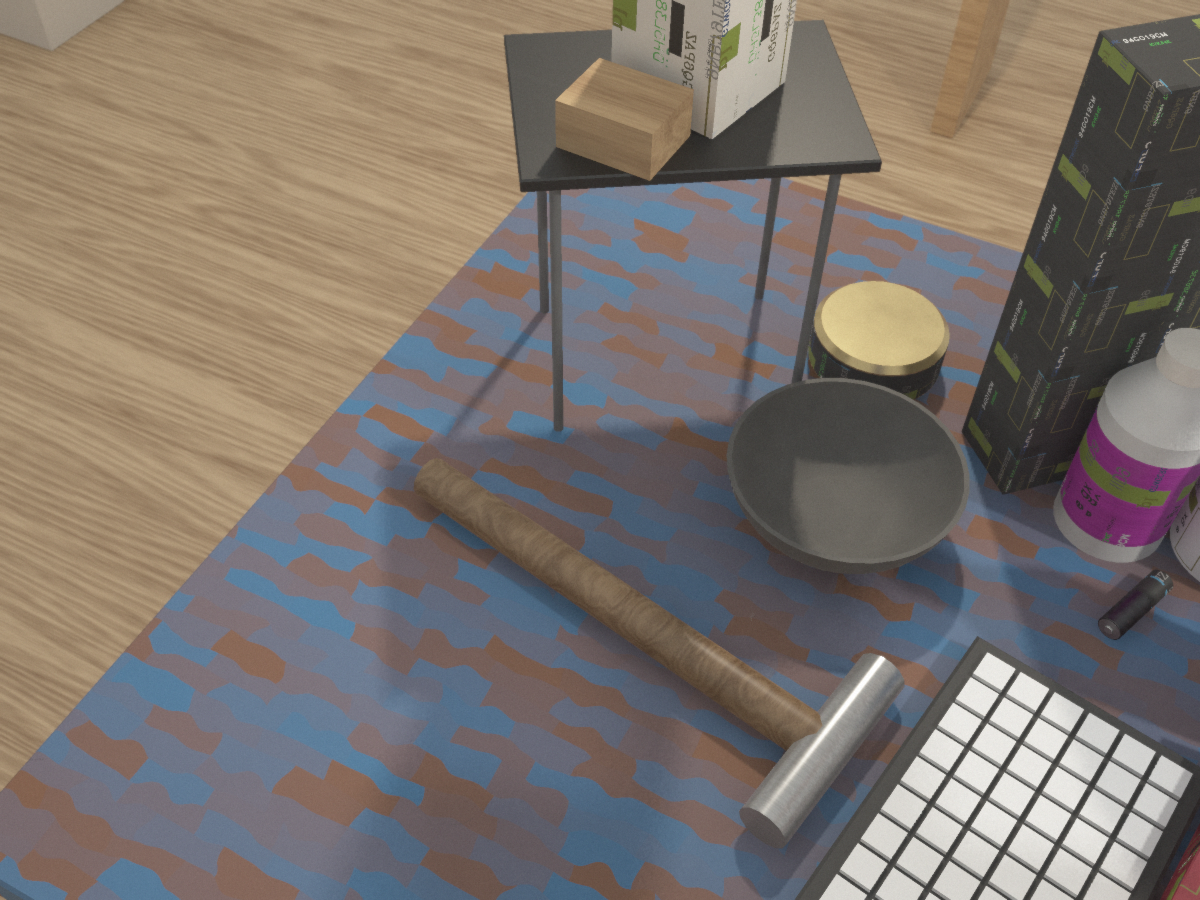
[request] What's the as-the-crow-flies distance from the bottle at pixel (1136, 456) to the can at pixel (879, 337) in millimetres? Just the number.
[reply] 182
[request] Where along the depth axis is the bottle, counting from the camera in millimetres? Just the number.
[reply] 671
[request] Jaw opening for the block at pixel (623, 118) in millimetres? Just the number.
[reply] 67
